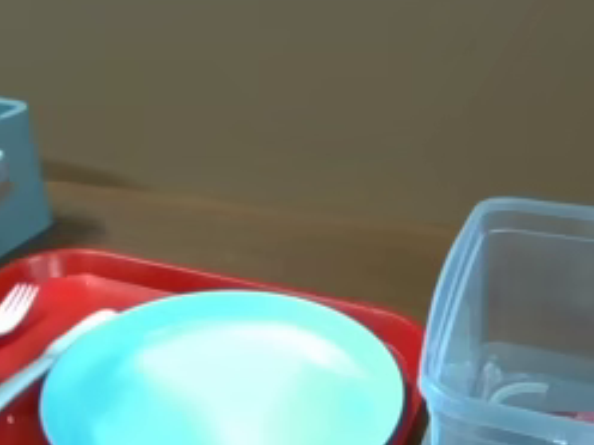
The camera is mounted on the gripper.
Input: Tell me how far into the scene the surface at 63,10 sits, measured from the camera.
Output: About 65.4cm from the camera.
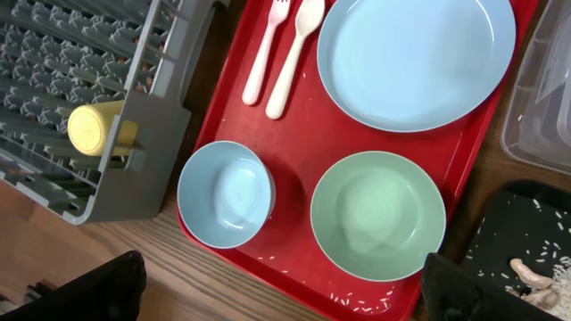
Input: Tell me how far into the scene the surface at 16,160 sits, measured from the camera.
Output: About 42.9cm from the camera.
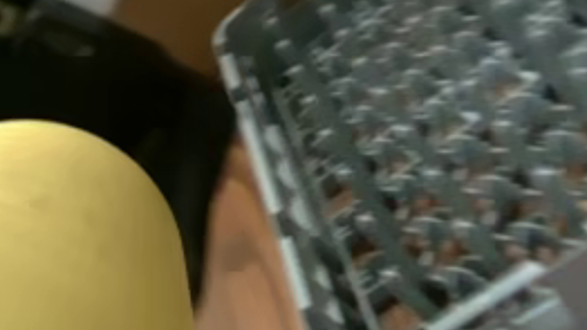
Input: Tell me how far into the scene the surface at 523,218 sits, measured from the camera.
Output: About 52.3cm from the camera.
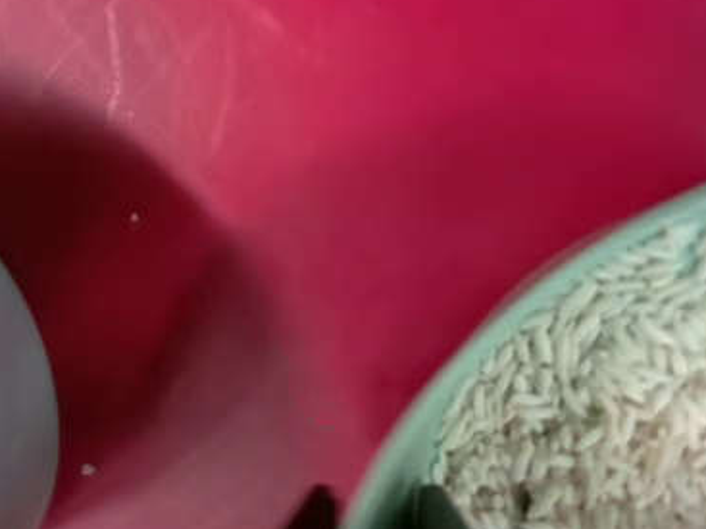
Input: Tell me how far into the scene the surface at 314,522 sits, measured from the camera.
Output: About 7.7cm from the camera.
